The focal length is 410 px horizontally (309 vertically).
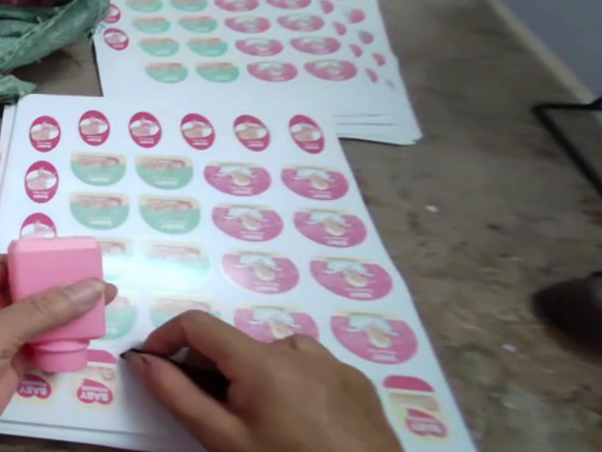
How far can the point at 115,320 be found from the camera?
0.242 m

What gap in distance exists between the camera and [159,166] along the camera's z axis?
1.086 feet

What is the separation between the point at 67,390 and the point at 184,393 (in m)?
0.061

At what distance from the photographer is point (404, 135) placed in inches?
19.97

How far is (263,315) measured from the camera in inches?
11.69

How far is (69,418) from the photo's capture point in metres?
0.201

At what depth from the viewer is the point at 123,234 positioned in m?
0.279

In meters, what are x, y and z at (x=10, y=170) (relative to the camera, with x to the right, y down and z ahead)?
(-0.165, -0.059, 0.264)

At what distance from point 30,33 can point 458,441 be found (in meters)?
0.428

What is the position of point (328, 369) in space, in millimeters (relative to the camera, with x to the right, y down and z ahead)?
(15, 78, 221)

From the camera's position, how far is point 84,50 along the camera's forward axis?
40.7 centimetres

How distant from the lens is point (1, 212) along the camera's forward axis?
0.242m

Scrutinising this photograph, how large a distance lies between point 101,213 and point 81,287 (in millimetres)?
125

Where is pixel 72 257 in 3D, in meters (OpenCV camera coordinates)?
(-0.079, 0.017, 0.180)

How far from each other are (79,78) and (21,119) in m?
0.115

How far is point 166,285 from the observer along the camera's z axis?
0.274 m

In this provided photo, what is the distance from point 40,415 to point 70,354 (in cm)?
5.6
